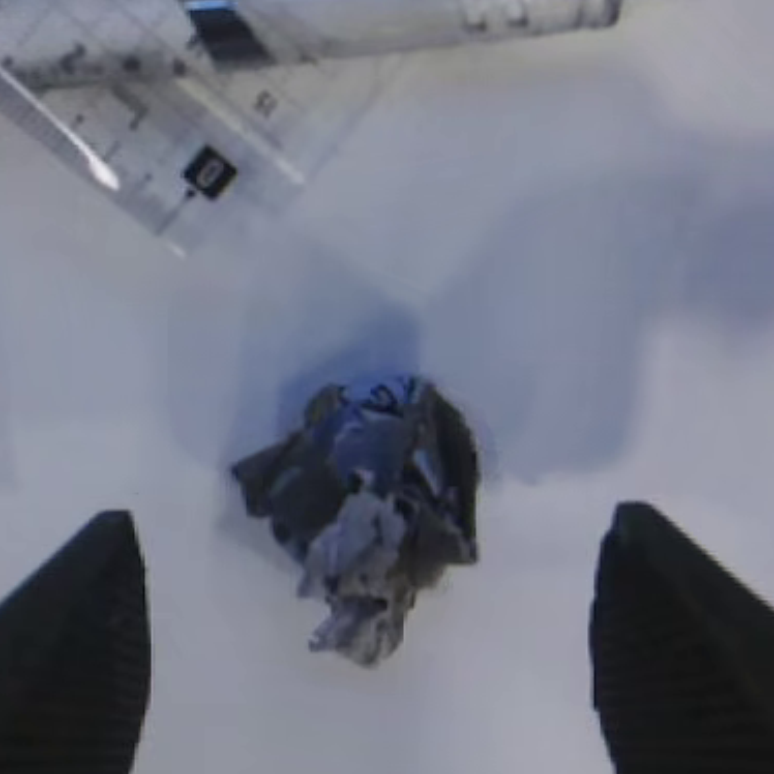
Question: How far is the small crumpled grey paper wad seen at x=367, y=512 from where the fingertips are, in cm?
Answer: 0.3 centimetres

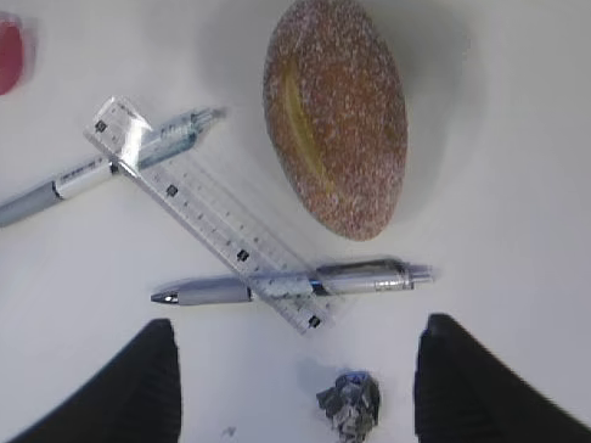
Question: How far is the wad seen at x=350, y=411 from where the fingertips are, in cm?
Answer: 18.9 centimetres

